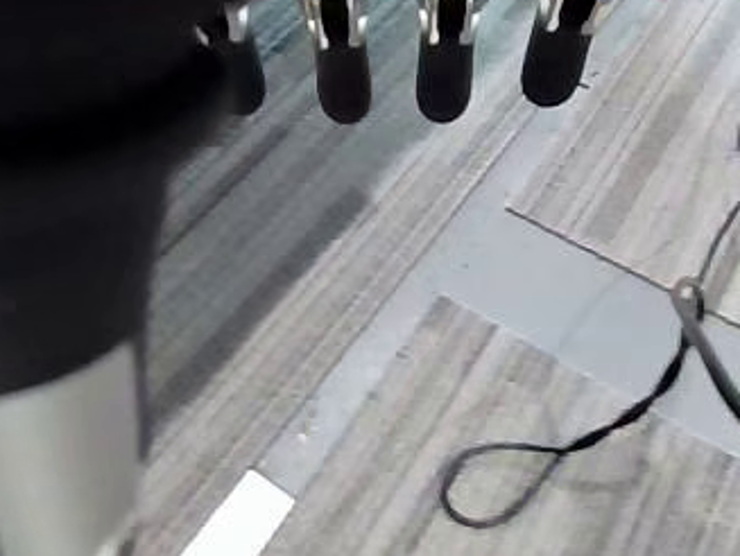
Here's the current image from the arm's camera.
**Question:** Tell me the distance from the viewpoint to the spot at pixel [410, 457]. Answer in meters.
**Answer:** 0.588 metres.

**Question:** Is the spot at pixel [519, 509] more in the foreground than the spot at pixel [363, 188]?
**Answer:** Yes.

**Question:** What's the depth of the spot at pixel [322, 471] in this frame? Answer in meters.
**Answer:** 0.588 metres.

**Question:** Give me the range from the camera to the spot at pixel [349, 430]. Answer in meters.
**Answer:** 0.602 metres.

